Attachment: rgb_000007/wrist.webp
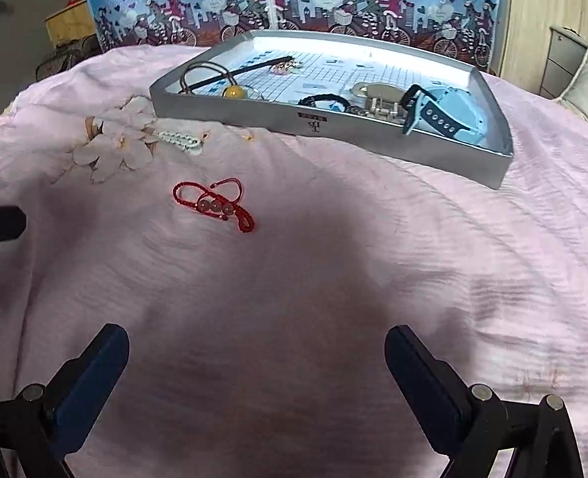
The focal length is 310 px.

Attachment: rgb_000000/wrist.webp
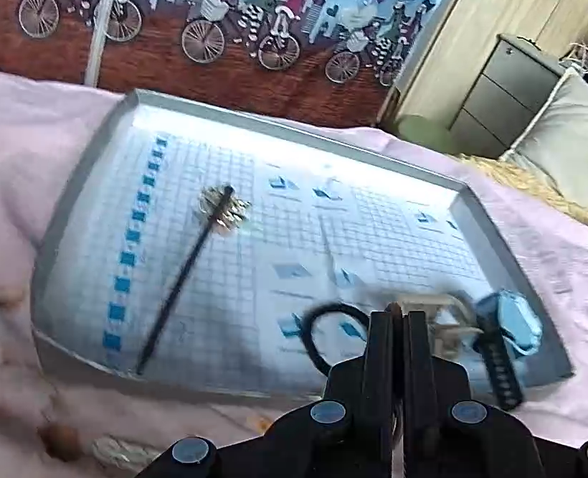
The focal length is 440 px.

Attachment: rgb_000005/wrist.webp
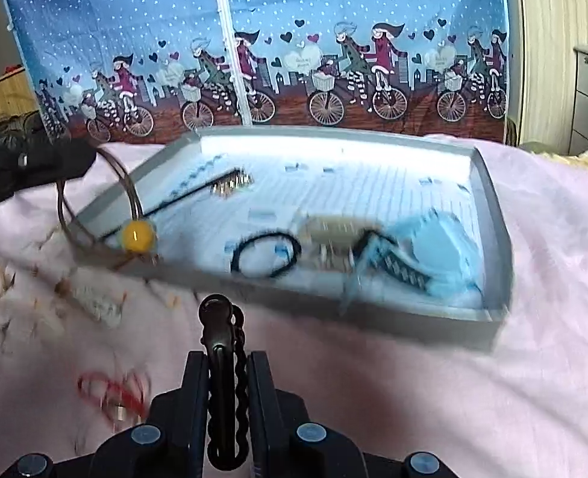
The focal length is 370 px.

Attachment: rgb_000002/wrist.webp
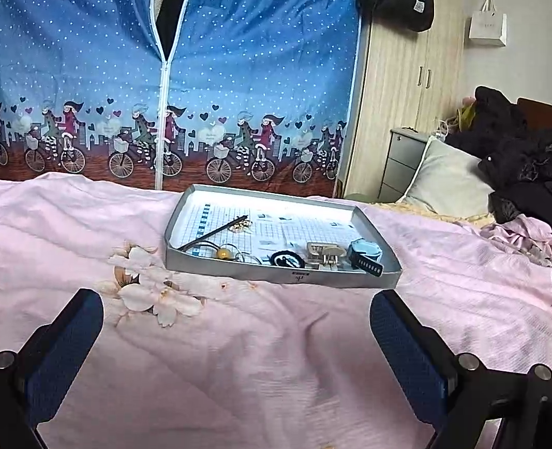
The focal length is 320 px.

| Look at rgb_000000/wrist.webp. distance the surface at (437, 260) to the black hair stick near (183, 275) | 0.220m. |
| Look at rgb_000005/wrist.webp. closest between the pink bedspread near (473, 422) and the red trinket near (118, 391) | The pink bedspread. |
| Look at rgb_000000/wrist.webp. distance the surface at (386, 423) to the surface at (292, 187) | 0.313m. |
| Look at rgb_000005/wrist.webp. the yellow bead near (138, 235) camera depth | 0.269m. |
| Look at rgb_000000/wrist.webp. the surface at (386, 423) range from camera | 0.077m. |
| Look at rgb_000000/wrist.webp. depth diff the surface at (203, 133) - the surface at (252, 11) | -0.449m. |
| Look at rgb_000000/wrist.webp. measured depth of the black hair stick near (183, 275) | 0.270m. |
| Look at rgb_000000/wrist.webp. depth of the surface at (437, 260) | 0.373m. |
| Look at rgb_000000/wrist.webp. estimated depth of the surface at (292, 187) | 0.380m. |
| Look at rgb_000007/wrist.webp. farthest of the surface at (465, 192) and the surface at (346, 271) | The surface at (465, 192). |
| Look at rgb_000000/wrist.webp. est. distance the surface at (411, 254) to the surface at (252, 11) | 0.692m. |
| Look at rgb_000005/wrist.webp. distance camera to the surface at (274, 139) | 0.438m. |
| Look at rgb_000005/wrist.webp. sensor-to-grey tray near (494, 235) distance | 0.259m. |
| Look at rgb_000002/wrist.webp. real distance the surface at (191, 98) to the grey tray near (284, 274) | 0.838m. |
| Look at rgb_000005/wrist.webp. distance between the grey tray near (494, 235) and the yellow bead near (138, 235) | 0.277m. |
